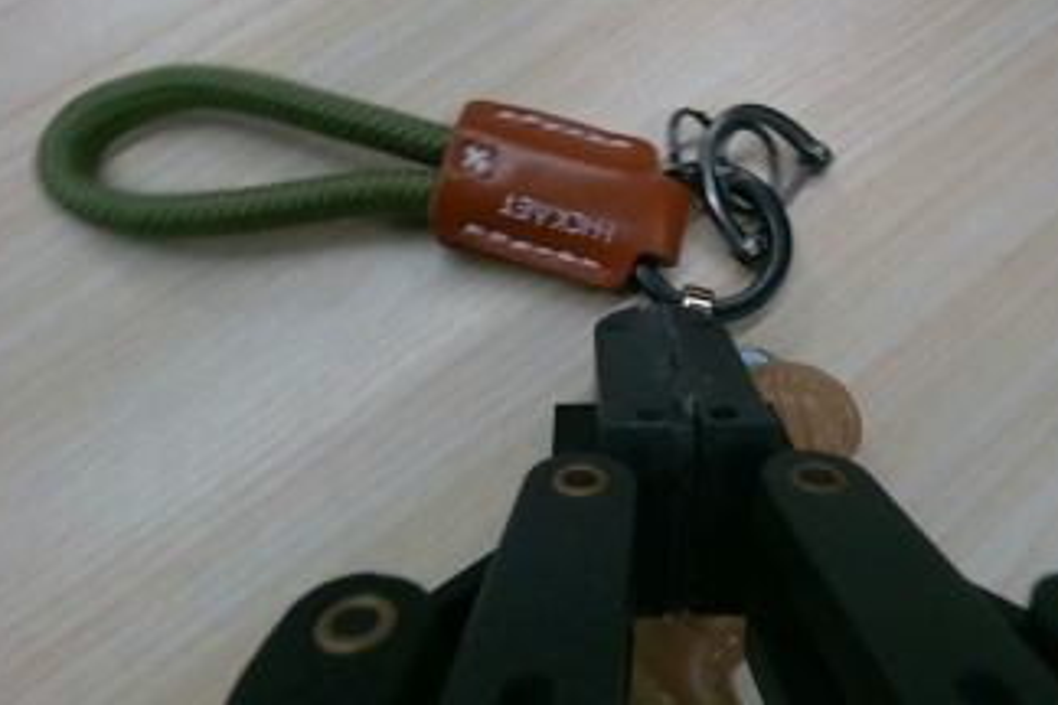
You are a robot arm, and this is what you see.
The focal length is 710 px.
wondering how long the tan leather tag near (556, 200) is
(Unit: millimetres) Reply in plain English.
At its longest, the tan leather tag near (556, 200) measures roughly 39 millimeters.
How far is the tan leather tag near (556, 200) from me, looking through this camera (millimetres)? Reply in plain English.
From where the picture was taken, the tan leather tag near (556, 200) is about 113 millimeters away.
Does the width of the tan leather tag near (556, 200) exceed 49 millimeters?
Nope.
